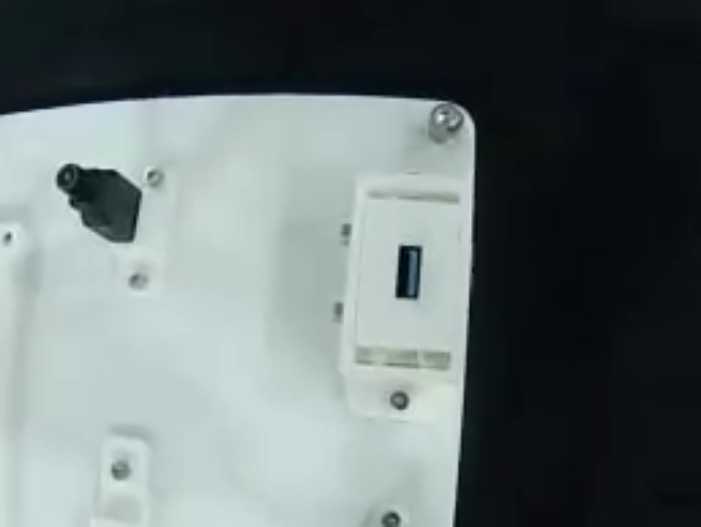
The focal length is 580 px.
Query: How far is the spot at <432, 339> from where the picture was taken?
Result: Roughly 0.132 meters.
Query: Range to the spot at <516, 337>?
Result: The spot at <516, 337> sits about 0.157 meters away.
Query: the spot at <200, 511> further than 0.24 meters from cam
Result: No
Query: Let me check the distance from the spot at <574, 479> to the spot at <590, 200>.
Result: Straight line: 0.084 meters.
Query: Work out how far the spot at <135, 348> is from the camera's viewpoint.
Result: 0.160 meters, roughly.
